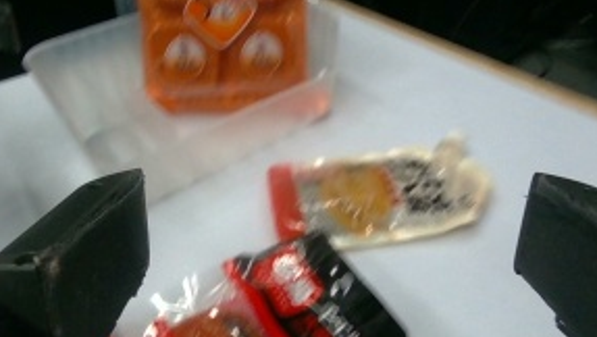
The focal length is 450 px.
So how far away from us is the surface at x=227, y=231 in this picture (cm)? Round it. Format: JSON
Answer: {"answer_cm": 32}
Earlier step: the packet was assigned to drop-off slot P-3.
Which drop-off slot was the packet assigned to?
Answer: The packet was assigned to drop-off slot P-3.
For the log: distance between the surface at x=317, y=130 and the pale sauce pouch located at x=387, y=194 (cm)? Round it. Format: JSON
Answer: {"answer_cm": 12}
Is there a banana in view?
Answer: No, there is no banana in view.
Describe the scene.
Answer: A blurry view shows a white surface with several packaged items on it, framed by dark gripper fingers at the left and right edges. A clear plastic container at the upper left holds a bright orange package. A pale packet with a red end lies near the middle, and red and black shiny wrappers sit at the bottom.
How much farther off is the orange blister pack located at x=219, y=13 than the pale sauce pouch located at x=387, y=194 (cm)? Round it. Format: JSON
Answer: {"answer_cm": 7}
